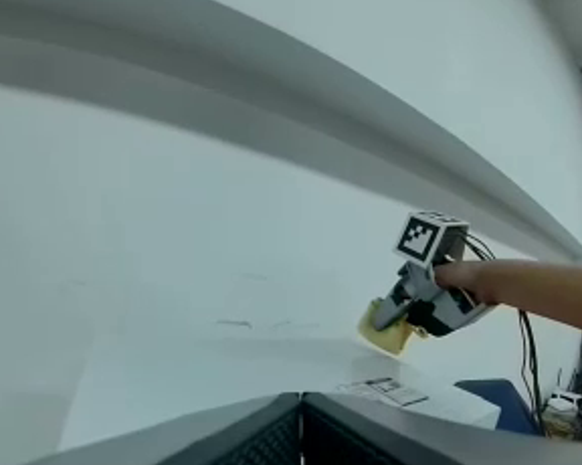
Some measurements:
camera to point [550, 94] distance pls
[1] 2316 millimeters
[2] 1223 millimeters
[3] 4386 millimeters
2
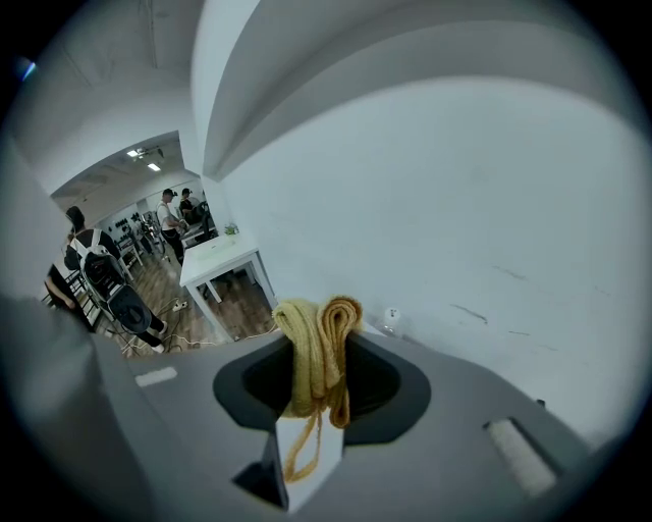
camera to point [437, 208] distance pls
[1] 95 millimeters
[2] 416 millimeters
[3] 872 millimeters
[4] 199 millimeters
4
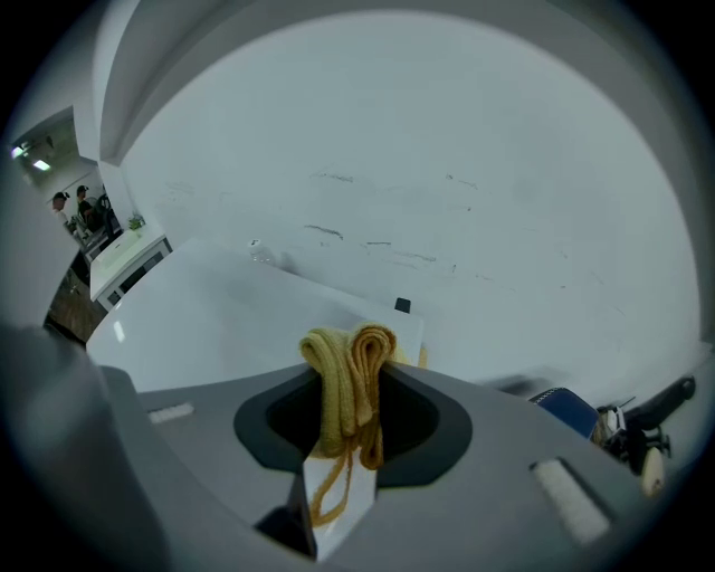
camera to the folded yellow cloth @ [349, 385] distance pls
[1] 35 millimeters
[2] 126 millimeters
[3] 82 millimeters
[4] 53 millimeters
3
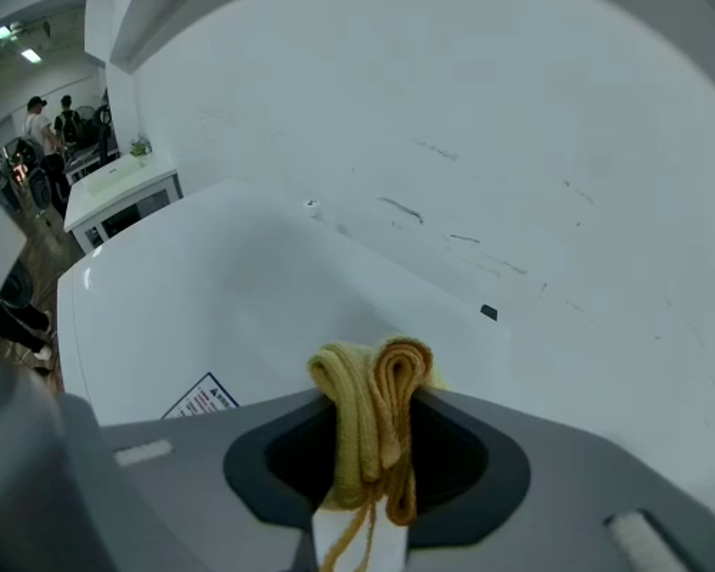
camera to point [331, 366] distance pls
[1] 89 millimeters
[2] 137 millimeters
1
